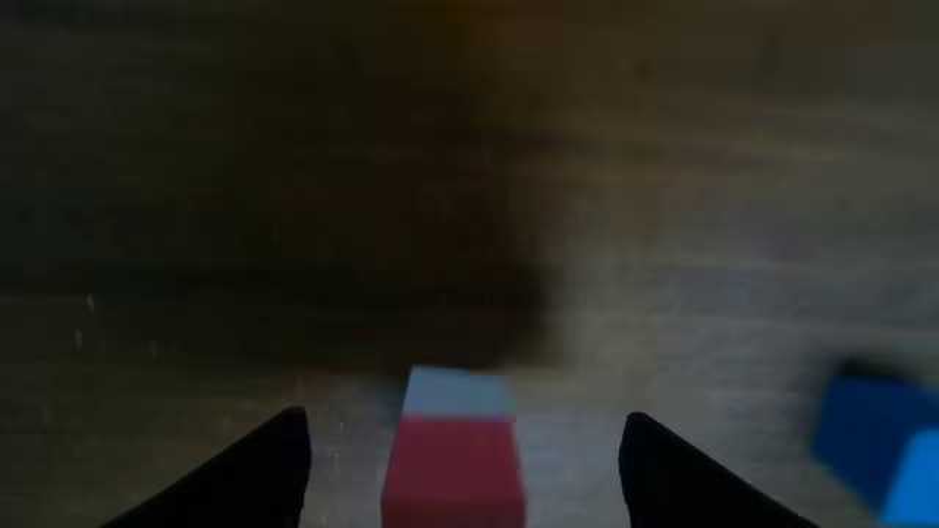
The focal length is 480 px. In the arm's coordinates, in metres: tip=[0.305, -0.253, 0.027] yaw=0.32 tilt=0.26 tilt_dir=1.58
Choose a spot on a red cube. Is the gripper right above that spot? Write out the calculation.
Red cube: pixel (457, 468)
Going straight down, the gripper lands at: (460, 441)
Error right in the image ≈ -0.001 m
Error up in the image ≈ -0.002 m
Image right, in the arm's axes = (cos(yaw), sin(yaw)) = (cos(0.32), sin(0.32)) = (0.949, 0.315)
Image up, in the arm's axes = (-sin(yaw), cos(yaw)) = (-0.315, 0.949)
Move = error right × image right + error up × image up = -0.001 × (0.949, 0.315) + (-0.002) × (-0.315, 0.949) = (0.000, -0.002) m
Goal = tip + move = (0.305, -0.253) + (0.000, -0.002) = (0.305, -0.255) m
Distance to move = √(0.000² + (-0.002)²) = 0.002 m
Lined up (within 0.02 m)? 0.002 < 0.02, so yes
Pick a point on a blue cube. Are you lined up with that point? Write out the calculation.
Blue cube: pixel (881, 431)
Going straight down, the gripper lands at: (460, 441)
Error right in the image ≈ 0.106 m
Error up in the image ≈ -0.012 m (as if seen from straight overhead; perspective puts the point's pixel above the landing spot)
Image right, in the arm's axes = (cos(yaw), sin(yaw)) = (cos(0.32), sin(0.32)) = (0.949, 0.315)
Image up, in the arm's axes = (-sin(yaw), cos(yaw)) = (-0.315, 0.949)
Move = error right × image right + error up × image up = 0.106 × (0.949, 0.315) + (-0.012) × (-0.315, 0.949) = (0.104, 0.022) m
Goal = tip + move = (0.305, -0.253) + (0.104, 0.022) = (0.409, -0.231) m
Distance to move = √(0.104² + 0.022²) = 0.106 m
Lined up (within 0.02 m)? 0.106 ≥ 0.02, so no
